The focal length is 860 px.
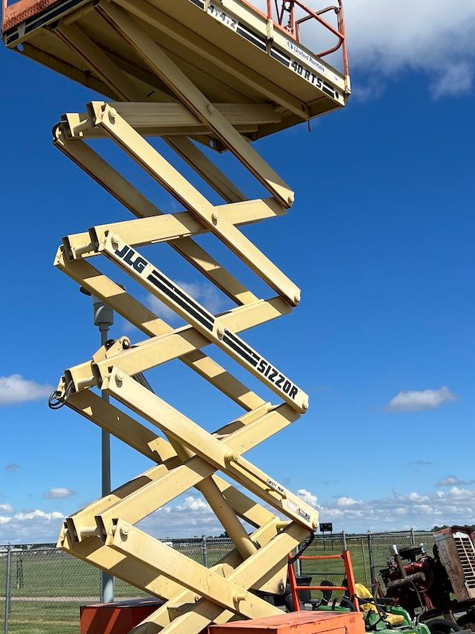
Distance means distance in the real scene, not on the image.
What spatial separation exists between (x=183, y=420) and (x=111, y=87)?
12.2 ft

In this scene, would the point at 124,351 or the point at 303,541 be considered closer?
the point at 124,351

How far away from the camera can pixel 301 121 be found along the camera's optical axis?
10.2 meters

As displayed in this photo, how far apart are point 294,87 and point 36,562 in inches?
544

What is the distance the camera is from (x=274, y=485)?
8680mm

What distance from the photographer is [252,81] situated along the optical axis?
945 cm

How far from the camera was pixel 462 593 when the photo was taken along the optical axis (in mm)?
12513

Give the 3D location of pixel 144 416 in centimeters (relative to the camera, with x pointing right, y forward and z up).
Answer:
(-82, 752, -87)

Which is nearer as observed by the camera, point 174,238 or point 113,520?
point 113,520

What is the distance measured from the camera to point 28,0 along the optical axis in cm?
839

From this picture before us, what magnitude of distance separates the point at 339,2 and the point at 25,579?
1583 centimetres

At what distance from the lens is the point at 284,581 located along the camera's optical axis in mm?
8883

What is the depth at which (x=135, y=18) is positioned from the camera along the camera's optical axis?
816 cm

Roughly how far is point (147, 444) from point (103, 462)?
221cm

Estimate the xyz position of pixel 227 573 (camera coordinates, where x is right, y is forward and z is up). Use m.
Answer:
(-0.10, 8.22, -2.43)

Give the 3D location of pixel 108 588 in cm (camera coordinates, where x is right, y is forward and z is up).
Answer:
(-156, 1027, -325)

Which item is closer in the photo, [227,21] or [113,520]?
[113,520]

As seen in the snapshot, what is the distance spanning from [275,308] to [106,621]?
141 inches

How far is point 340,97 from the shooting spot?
1020cm

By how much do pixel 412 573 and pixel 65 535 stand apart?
7.45 meters

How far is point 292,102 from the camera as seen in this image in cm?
994
